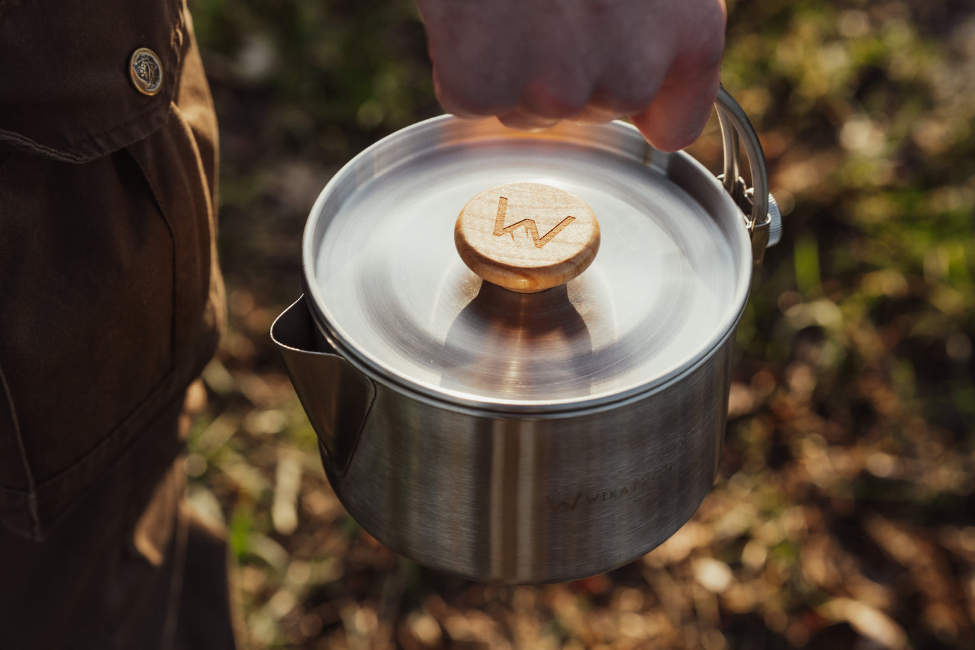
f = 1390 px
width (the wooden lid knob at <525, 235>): 4 cm
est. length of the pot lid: 14 cm
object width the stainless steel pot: 15 cm
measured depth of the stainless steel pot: 41 cm
